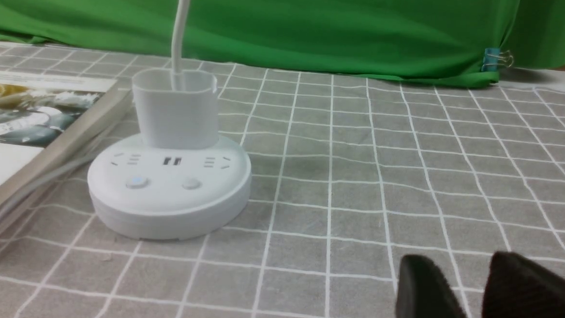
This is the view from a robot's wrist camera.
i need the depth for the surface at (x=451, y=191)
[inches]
16
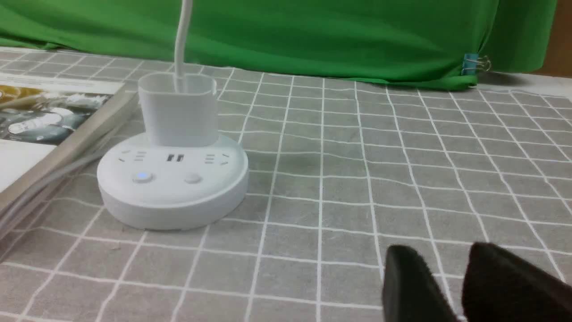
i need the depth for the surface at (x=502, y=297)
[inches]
3
